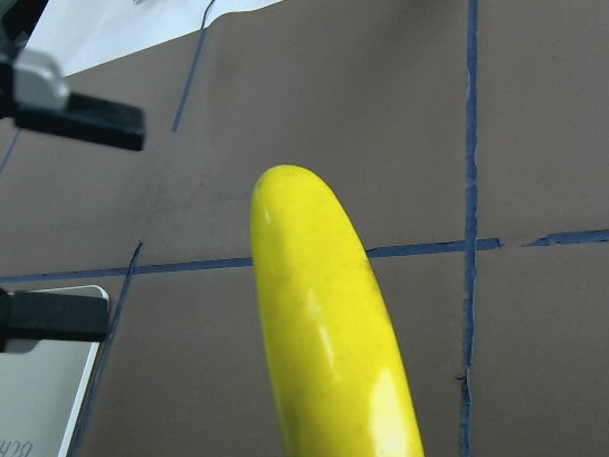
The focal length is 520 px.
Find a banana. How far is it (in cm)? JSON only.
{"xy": [342, 398], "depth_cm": 12.7}
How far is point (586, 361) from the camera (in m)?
0.359
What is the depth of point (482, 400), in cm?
37.9
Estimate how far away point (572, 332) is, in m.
0.371
